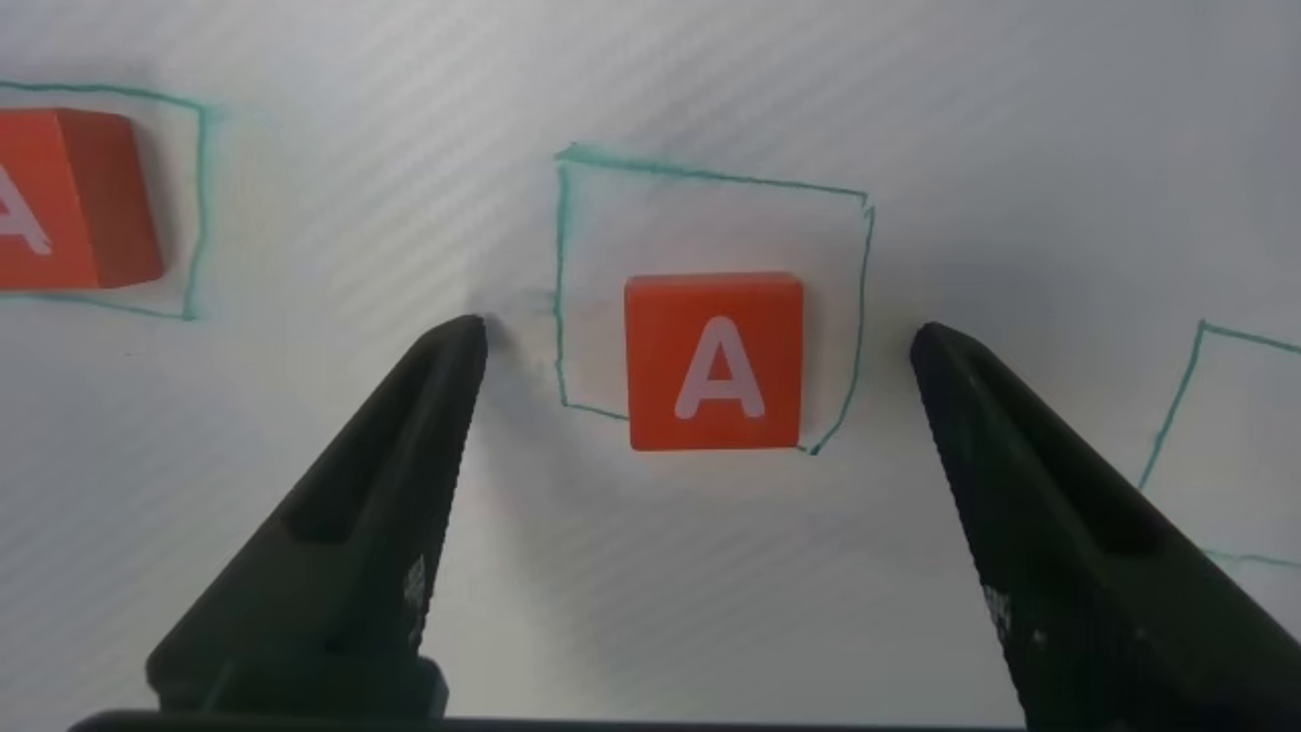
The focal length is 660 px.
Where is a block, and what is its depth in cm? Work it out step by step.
Position in the image: (712, 324)
Endpoints: (629, 363), (802, 359)
Span in pixels = sqrt((802 - 629)^2 + (363 - 359)^2) = 173 px
Real span ≈ 2.9 cm
Distance = focal length * real span / span in pixels = 660 * 2.9 / 173 = 11.1 cm
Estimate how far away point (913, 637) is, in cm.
14.2
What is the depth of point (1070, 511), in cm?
8.2
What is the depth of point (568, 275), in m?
0.12
